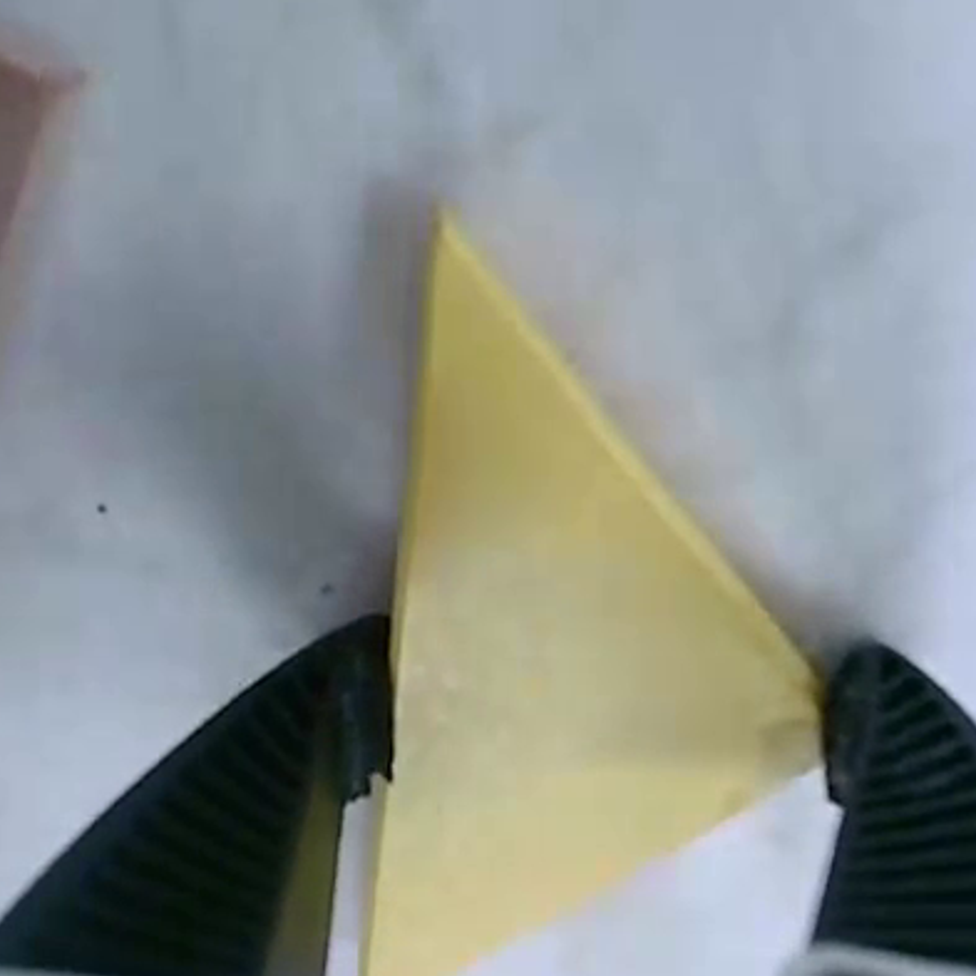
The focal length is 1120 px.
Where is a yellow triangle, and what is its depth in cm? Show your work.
Position in the image: (602, 696)
Endpoints: (396, 622), (799, 660)
Size in the image = √((799 - 396)² + (660 - 622)²) = 405 px
True size ≈ 4.3 cm
Distance from the camera = focal length × true size / size in the image = 1120 × 4.3 / 405 = 11.9 cm
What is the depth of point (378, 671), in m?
0.119
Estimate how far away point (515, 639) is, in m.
0.122
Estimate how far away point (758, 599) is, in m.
0.122
